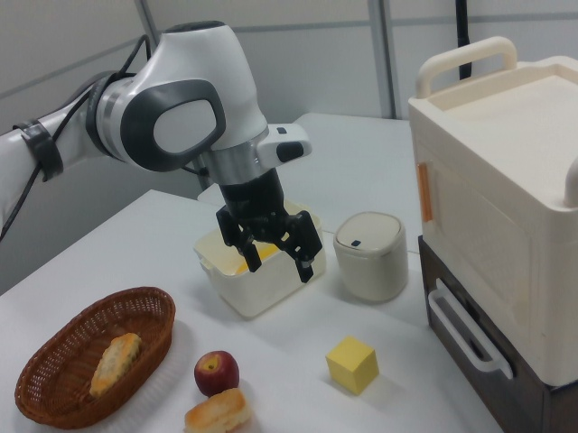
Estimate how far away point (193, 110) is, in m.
0.554
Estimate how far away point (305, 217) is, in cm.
67.9
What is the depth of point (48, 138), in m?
0.592
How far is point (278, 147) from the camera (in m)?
0.640
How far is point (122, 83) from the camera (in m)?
0.580
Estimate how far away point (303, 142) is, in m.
0.646
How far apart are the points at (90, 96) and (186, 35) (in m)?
0.134
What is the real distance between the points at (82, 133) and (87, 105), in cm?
3.2
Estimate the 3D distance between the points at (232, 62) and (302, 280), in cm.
30.0
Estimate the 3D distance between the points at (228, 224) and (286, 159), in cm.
15.3
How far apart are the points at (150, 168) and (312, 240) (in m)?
0.234
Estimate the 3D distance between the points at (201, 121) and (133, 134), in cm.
7.0
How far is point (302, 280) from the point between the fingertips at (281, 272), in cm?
4.7
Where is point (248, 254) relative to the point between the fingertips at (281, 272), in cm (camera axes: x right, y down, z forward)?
-4.6, -2.5, 0.7
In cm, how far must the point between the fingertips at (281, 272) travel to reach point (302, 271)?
5.3
